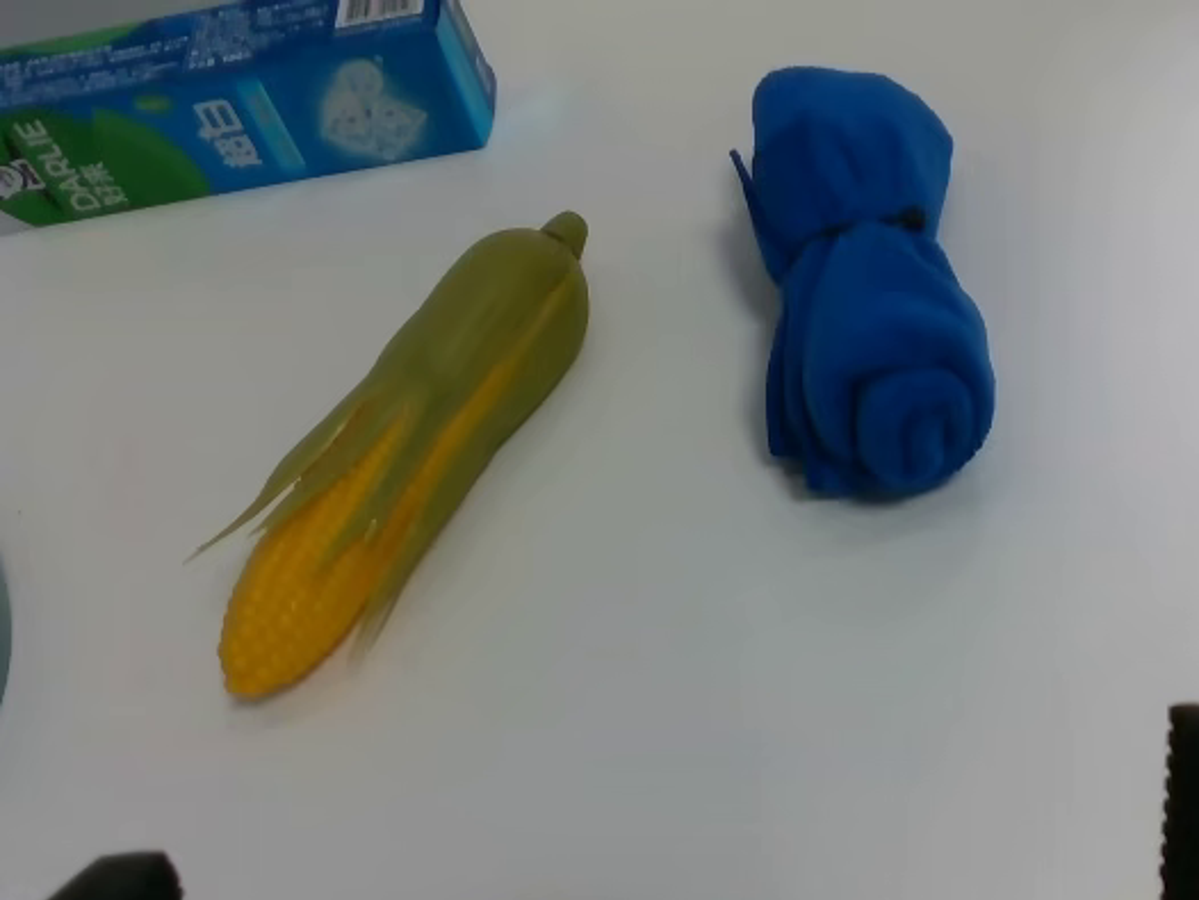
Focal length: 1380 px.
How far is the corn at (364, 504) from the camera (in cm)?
43.7
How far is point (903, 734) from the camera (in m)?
0.375
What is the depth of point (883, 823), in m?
0.361
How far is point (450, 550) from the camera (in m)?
0.433
